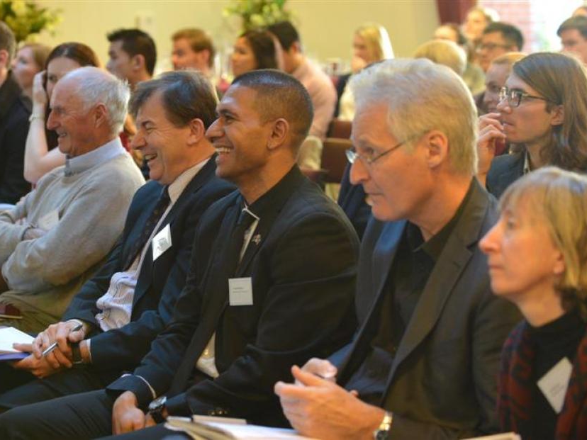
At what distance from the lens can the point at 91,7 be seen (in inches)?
447

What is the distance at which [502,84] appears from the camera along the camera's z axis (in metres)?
4.31

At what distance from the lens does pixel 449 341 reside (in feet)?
7.14

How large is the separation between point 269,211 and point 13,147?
3074 millimetres

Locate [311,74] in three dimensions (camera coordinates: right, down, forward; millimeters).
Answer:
(137, -1104, 7762)

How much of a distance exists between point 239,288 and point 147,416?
1.50ft

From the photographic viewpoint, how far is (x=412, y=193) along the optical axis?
7.60ft

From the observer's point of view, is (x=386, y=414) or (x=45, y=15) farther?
(x=45, y=15)

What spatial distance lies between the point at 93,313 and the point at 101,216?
42cm

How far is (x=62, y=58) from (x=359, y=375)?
3376 millimetres

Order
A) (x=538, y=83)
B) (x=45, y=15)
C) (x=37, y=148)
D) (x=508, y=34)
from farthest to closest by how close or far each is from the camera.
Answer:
(x=45, y=15)
(x=508, y=34)
(x=37, y=148)
(x=538, y=83)

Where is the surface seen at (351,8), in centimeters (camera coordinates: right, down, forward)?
(67, -244, 1184)

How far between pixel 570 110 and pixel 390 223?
3.64 feet

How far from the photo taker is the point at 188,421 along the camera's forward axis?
2200 millimetres

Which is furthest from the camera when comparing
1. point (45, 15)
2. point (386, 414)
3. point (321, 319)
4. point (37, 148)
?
point (45, 15)

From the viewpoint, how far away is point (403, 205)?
91.3 inches

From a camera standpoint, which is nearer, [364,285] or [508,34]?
[364,285]

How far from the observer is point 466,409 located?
7.22ft

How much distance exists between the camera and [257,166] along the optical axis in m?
2.99

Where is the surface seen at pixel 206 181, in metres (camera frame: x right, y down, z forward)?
(-0.29, -0.13, 3.45)

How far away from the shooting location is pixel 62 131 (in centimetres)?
415

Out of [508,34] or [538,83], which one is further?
[508,34]

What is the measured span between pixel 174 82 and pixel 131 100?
19 centimetres
